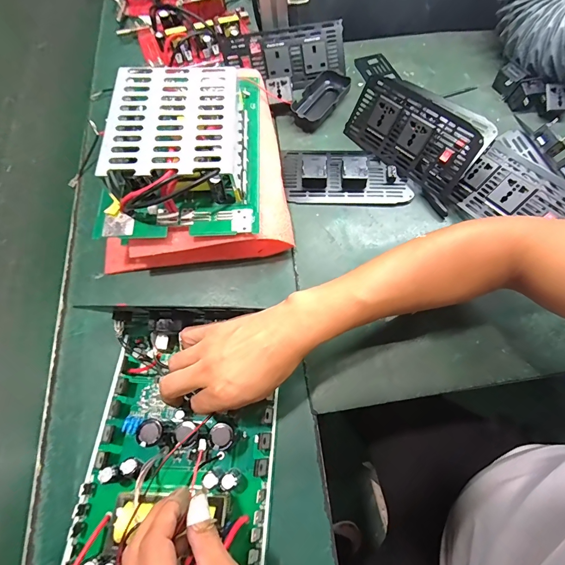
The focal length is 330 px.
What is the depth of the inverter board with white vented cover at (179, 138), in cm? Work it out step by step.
Endpoints: (163, 66), (163, 237)
True size ~ 20.5 cm
Size in pixels = 237 - 66 = 171 px
Distance = focal length * true size / size in pixels = 330 * 20.5 / 171 = 39.6 cm
